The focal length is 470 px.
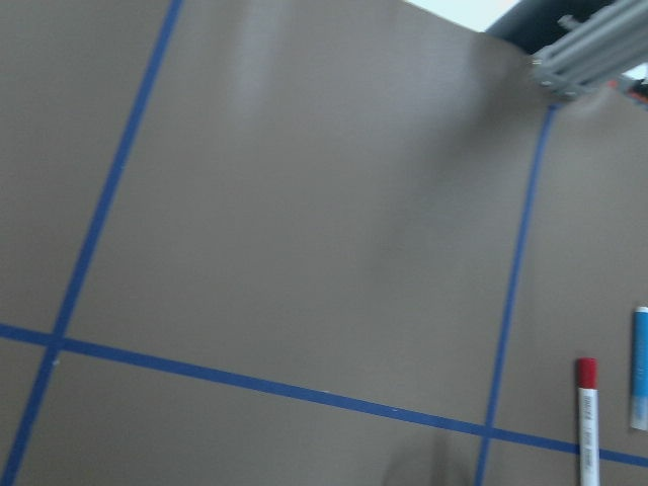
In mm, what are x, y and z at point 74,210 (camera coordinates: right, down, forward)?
(-203, -28, 382)

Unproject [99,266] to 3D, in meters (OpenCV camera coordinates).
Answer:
(-0.183, 0.018, 0.383)

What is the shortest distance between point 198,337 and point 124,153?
168 mm

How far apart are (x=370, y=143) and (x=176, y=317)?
0.242 metres

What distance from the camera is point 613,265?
528mm

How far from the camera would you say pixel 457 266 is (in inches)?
18.64

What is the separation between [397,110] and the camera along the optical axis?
47.2 centimetres

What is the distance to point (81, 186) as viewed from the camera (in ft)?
1.265

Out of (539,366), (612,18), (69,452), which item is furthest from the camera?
(539,366)

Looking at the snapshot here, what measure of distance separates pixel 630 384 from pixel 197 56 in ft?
1.857

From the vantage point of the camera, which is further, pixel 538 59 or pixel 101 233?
pixel 538 59

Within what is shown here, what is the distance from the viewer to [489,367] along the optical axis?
0.472 m

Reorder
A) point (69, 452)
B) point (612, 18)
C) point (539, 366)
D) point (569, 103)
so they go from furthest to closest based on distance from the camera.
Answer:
1. point (569, 103)
2. point (539, 366)
3. point (612, 18)
4. point (69, 452)

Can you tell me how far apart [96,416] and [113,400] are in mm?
17

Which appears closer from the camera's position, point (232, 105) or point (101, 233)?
point (101, 233)

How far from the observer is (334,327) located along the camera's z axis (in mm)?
433

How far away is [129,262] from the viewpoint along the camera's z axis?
0.390m

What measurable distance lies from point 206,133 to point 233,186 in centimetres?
5.3

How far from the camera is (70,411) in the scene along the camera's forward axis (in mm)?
367

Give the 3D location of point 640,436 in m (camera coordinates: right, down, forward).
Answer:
(0.350, 0.213, 0.517)

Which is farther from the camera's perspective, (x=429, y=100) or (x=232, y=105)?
(x=429, y=100)

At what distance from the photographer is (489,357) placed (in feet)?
1.553

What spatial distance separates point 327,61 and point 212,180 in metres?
0.164
